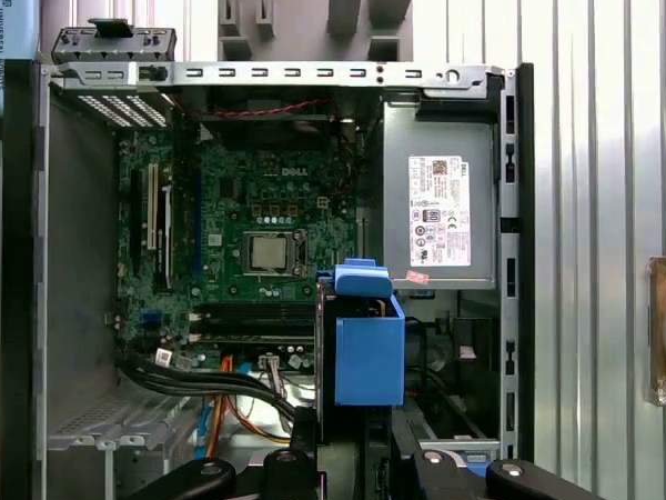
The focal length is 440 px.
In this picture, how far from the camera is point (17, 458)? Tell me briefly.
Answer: Point (17, 458) lies at roughly 28.4 cm from the camera.
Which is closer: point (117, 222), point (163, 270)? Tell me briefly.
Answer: Of point (117, 222) and point (163, 270), the lower depth value goes to point (163, 270).
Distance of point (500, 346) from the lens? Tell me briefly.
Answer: The z-distance from the camera to point (500, 346) is 30.2 cm.
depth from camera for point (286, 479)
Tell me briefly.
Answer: The range from the camera to point (286, 479) is 9.8 cm.
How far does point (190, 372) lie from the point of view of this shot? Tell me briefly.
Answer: In this image, the depth of point (190, 372) is roughly 37.5 cm.
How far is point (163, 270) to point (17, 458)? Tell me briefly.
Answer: The distance of point (163, 270) from point (17, 458) is about 16.3 cm.
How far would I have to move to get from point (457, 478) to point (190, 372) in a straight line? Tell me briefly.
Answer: Point (190, 372) lies at a distance from point (457, 478) of about 32.0 cm.
